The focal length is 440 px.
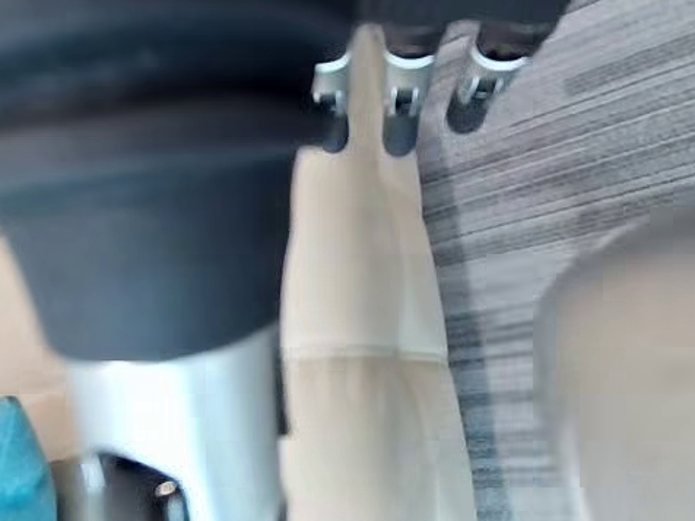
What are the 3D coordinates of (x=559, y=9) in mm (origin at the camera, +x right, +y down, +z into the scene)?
(40, -47, 82)

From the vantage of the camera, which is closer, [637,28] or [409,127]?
[409,127]

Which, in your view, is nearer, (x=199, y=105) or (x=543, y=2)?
(x=199, y=105)

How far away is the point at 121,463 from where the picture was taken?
0.207 feet

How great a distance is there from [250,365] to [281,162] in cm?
3.1

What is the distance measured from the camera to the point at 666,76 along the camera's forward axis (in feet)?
1.74

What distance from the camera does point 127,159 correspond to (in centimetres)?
5.2

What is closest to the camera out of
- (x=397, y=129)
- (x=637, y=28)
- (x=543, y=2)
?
(x=543, y=2)

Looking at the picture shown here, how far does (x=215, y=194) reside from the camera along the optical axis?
0.193 ft

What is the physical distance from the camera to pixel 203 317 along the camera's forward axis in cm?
6.2

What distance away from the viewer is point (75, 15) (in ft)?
0.15

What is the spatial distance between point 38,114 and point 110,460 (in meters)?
0.05

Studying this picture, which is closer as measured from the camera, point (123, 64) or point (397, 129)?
point (123, 64)

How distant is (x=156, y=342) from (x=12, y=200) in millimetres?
25

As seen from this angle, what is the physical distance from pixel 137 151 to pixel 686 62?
66.9 cm

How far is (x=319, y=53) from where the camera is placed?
0.06 metres

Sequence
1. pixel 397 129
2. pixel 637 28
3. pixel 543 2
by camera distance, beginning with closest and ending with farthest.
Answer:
pixel 543 2
pixel 397 129
pixel 637 28

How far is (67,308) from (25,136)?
0.02 metres

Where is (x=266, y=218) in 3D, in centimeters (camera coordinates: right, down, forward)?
(-1.2, -0.6, 6.5)

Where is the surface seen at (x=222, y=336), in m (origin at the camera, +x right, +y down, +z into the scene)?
(-0.018, 0.011, 0.064)

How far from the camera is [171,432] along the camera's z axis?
6.2 cm

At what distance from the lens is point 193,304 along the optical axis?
0.06 metres

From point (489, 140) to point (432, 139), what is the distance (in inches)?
3.44
